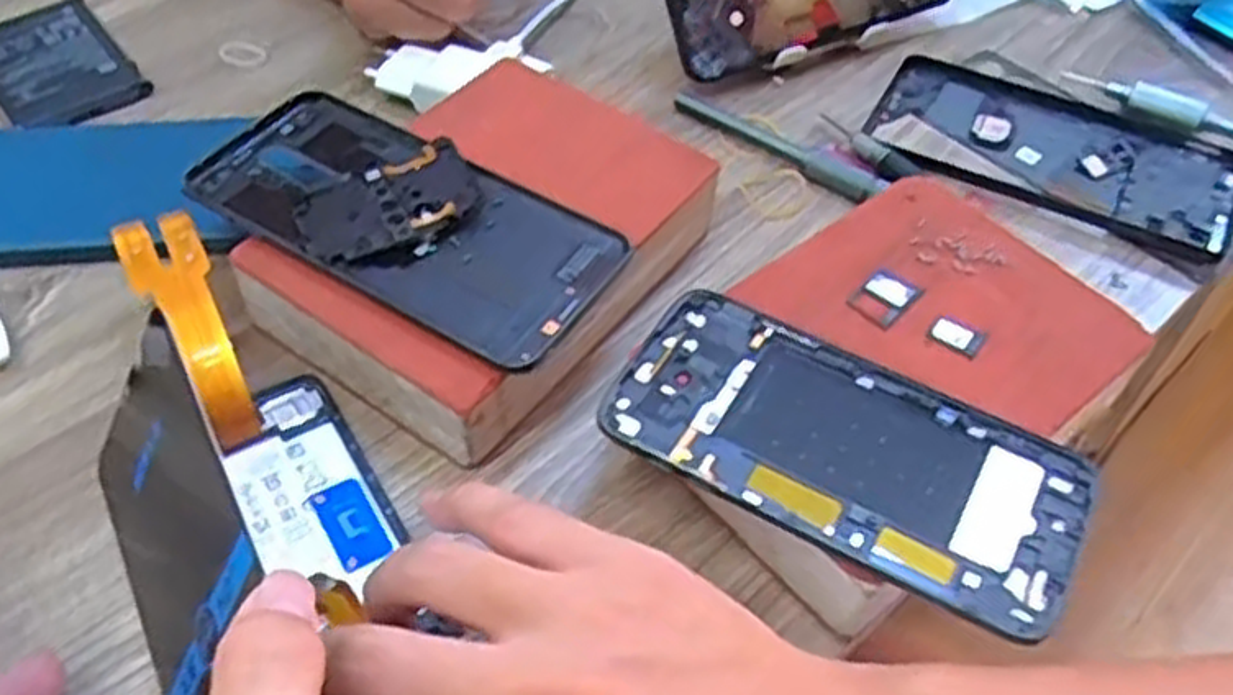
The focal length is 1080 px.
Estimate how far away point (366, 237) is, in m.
0.40
